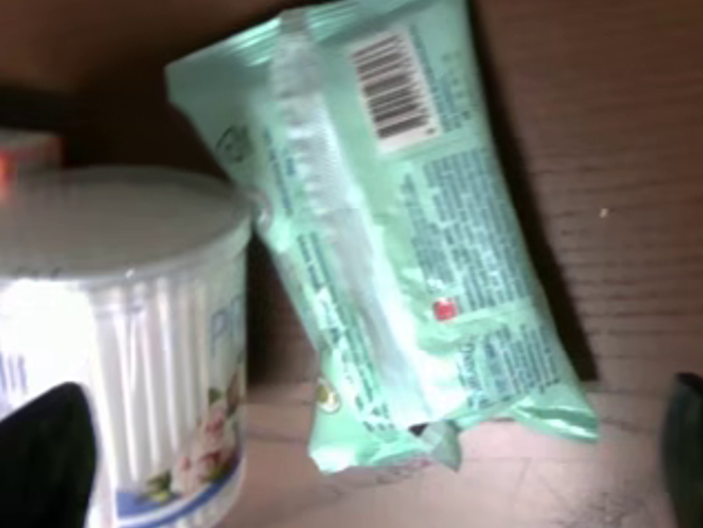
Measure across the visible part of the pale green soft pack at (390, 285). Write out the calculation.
True size ≈ 13.0 cm
Edge pixels: (311, 8), (441, 460)
Size in pixels = sqrt((441 - 311)^2 + (460 - 8)^2) = 470 px
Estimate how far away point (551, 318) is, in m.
0.187
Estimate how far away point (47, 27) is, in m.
0.220
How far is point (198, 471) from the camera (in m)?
0.180
